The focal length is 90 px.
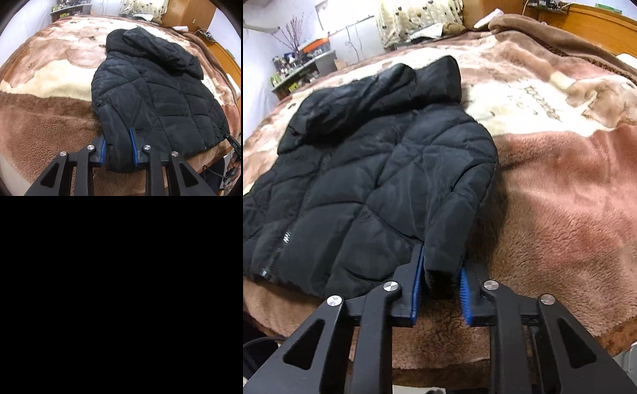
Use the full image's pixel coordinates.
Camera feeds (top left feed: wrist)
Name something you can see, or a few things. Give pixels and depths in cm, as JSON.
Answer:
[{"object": "black quilted hooded jacket", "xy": [158, 93], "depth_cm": 21.1}, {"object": "blanket", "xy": [45, 120], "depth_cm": 13.7}]

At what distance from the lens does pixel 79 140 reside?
5.65 inches

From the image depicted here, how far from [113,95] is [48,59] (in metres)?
0.324

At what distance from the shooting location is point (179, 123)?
0.176 m

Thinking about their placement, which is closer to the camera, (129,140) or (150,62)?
(129,140)

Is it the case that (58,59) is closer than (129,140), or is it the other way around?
(129,140)

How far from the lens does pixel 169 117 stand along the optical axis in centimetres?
18.5

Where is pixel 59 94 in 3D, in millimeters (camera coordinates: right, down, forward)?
(-157, -27, 203)

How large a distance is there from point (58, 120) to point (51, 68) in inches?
8.29

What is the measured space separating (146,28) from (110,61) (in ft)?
2.738

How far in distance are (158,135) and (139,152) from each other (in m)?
0.102

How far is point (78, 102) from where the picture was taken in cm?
20.2

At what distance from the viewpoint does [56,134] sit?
13.3 cm

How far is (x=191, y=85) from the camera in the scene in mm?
271

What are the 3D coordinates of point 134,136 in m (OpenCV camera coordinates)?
(0.017, 0.035, 0.097)

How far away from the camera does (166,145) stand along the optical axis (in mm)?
147

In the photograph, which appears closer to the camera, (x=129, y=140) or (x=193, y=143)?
(x=129, y=140)

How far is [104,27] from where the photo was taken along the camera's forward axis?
0.482 meters
